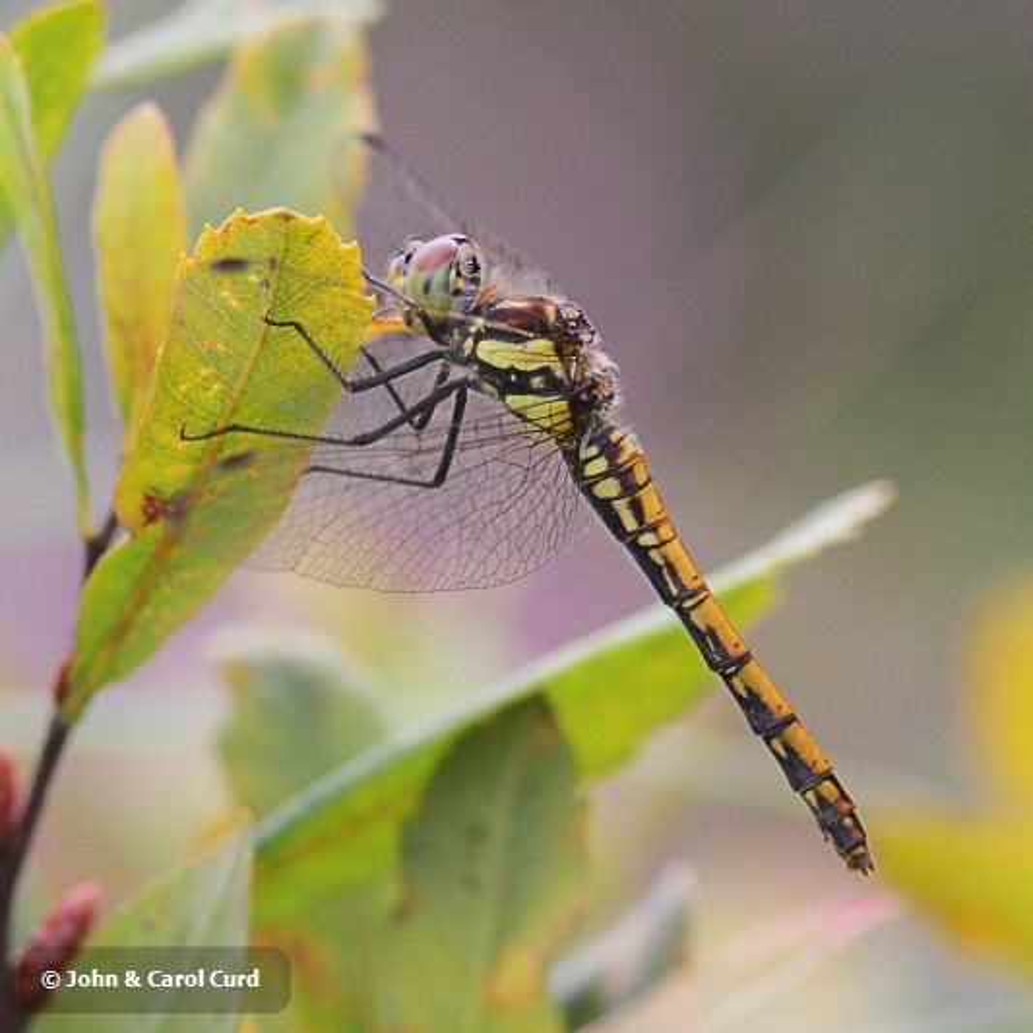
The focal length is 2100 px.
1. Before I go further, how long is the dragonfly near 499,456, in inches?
about 1.3 inches
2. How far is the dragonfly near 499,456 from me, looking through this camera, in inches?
about 3.4 inches
